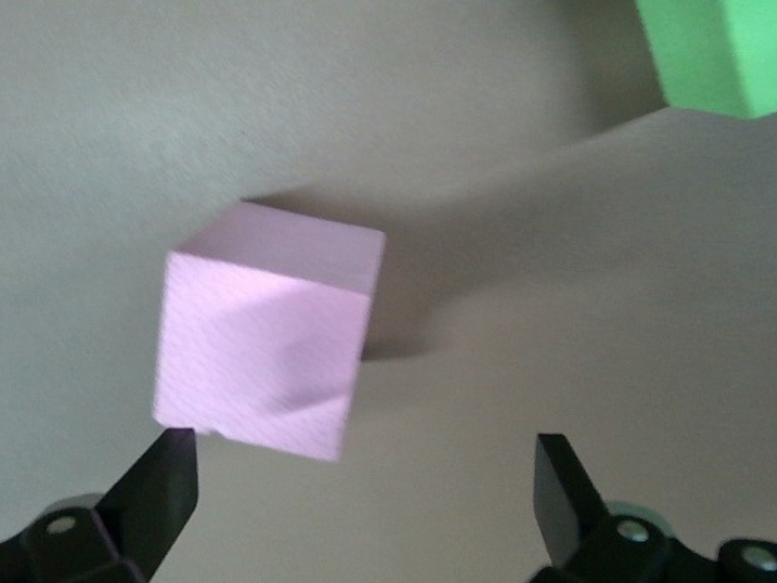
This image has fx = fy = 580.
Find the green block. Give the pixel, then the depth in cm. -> [755, 0], 14.2 cm
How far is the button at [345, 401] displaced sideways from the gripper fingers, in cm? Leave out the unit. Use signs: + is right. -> button not found
